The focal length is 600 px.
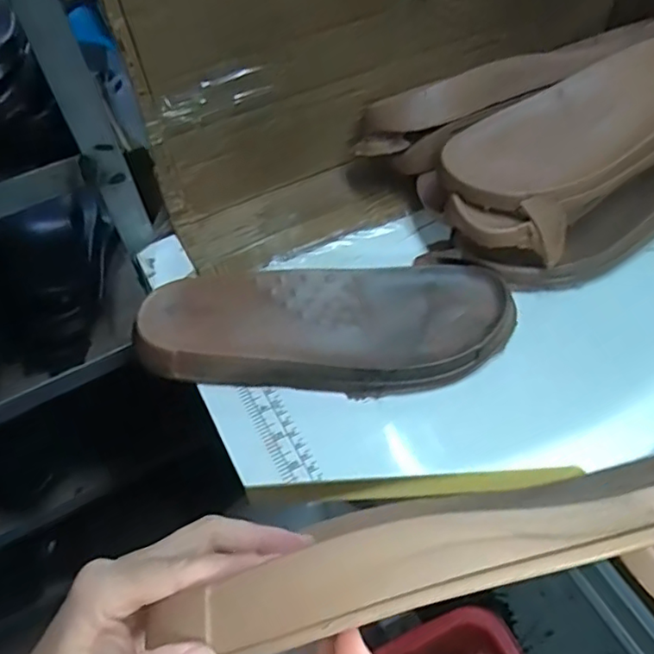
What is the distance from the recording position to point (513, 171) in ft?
1.554

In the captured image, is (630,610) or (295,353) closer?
(295,353)

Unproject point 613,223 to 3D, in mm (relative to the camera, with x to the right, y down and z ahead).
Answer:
(245, -89, 516)

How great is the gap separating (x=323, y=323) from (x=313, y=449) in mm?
95

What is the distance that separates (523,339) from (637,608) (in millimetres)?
570

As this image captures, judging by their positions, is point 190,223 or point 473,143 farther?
point 190,223

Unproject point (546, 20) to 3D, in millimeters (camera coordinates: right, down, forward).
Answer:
(219, -305, 600)

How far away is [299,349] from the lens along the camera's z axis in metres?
0.449

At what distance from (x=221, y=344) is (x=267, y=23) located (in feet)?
0.887

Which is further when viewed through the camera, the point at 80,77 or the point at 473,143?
the point at 473,143

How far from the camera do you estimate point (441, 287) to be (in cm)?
48.5

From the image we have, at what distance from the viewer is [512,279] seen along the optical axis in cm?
48.7

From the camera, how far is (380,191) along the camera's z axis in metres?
0.572

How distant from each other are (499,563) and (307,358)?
0.243 metres

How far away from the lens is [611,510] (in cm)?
22.1

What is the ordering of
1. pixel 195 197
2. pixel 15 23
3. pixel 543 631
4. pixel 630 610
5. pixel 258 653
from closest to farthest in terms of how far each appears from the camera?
pixel 258 653, pixel 15 23, pixel 195 197, pixel 630 610, pixel 543 631

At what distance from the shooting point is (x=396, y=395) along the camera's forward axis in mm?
444

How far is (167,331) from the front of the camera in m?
0.458

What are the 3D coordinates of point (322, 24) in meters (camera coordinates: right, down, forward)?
(-0.004, -0.260, 0.517)

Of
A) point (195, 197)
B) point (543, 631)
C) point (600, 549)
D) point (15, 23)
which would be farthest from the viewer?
point (543, 631)

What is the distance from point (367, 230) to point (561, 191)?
0.168 m

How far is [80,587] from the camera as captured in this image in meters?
0.265

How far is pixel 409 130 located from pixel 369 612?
411 millimetres
